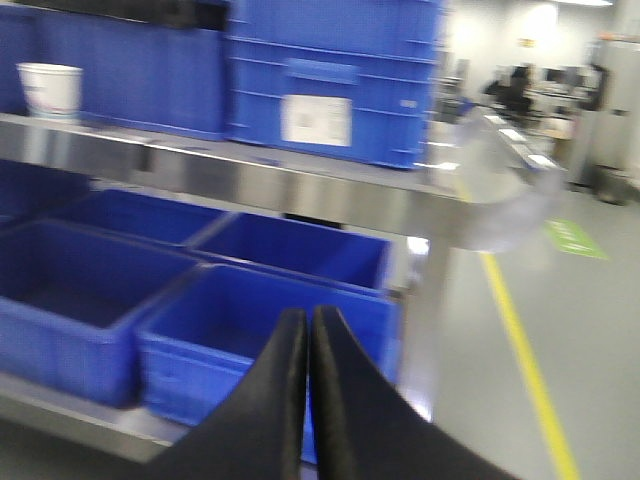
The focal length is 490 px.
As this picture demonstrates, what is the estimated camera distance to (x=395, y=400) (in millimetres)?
79

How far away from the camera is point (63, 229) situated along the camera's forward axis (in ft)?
3.884

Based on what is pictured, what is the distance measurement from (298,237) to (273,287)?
0.319 metres

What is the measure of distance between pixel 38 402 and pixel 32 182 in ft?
2.125

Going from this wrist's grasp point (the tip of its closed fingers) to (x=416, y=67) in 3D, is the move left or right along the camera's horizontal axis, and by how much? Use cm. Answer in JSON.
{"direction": "right", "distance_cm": 15.7}

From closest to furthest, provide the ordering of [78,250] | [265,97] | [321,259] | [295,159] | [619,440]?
[295,159], [265,97], [78,250], [321,259], [619,440]

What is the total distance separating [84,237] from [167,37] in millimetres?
582

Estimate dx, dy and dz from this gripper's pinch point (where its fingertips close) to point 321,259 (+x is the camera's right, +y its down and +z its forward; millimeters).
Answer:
(30, 81, 1232)

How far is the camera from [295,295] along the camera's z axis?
105.7 cm

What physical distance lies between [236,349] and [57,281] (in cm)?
50.9

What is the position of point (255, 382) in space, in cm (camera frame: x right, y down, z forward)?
(-0.9, 2.7, 8.3)

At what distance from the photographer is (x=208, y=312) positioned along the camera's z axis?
1.091 metres

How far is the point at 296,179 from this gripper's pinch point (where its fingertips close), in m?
0.524

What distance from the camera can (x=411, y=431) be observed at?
0.069 m

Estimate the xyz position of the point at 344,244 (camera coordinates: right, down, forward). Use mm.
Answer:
(92, 69, 1334)

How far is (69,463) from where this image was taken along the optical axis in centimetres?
116.8

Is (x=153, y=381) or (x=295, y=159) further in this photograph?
(x=153, y=381)

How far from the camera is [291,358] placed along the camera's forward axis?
90 mm

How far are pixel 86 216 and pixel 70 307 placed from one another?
368 mm

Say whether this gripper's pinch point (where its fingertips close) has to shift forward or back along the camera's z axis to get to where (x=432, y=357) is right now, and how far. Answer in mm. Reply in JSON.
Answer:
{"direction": "forward", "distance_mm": 563}

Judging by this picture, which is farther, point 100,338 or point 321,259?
point 321,259

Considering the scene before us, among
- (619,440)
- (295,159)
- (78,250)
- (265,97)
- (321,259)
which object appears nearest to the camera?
(295,159)

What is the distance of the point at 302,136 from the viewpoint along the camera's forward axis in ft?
2.668

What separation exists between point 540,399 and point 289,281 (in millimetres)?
1173

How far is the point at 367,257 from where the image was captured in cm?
132.3

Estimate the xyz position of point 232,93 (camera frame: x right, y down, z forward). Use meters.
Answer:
(-0.132, -0.213, 0.839)

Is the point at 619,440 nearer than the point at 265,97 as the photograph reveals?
No
